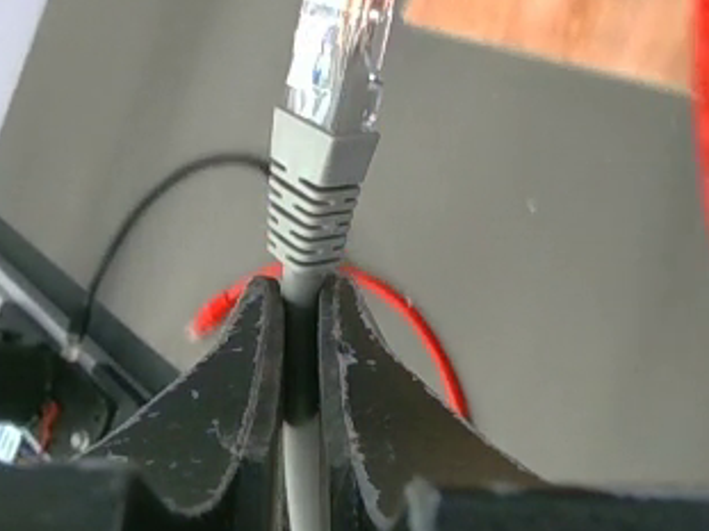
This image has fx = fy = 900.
### Distance of point x=251, y=178 relative to point x=598, y=260?
A. 17.2 inches
B. 10.1 inches
C. 29.3 inches
D. 49.8 inches
B

### Distance of point x=644, y=160 relative to point x=584, y=67?
A. 4.5 inches
B. 1.2 inches
C. 2.3 inches
C

### Distance of point x=411, y=215 relative to point x=356, y=178?
A. 3.6 inches
B. 7.4 inches
C. 15.0 inches
D. 30.5 inches
C

### From where this photo was taken, how far away is point x=584, y=67?
A. 7.5 inches
B. 4.9 inches
C. 11.4 inches
D. 17.4 inches
D

### What depth does the camera see point x=411, y=215 at?
A. 11.6 inches
B. 19.8 inches
B

### Report the depth value at point x=251, y=178.
A. 49.8 inches
B. 23.5 inches
B

### which one closer to camera, point x=356, y=178 or point x=495, y=409?
A. point x=356, y=178
B. point x=495, y=409
A

